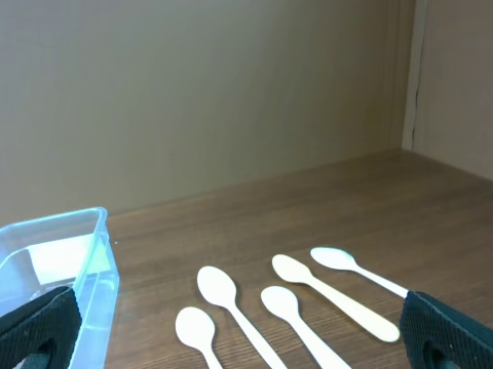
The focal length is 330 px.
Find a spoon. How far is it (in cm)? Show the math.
Position in the image: (294, 272)
Edge pixels: (272, 258), (398, 336)
Apparent span = √((398 - 272)² + (336 - 258)²) = 148 px
Actual span ≈ 16.4 cm
Depth = focal length · actual span / apparent span = 330 · 16.4 / 148 = 36.6 cm
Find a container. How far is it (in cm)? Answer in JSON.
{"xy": [47, 252], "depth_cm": 40.7}
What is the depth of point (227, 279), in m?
0.400
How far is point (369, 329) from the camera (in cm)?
30.9
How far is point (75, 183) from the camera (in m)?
0.576
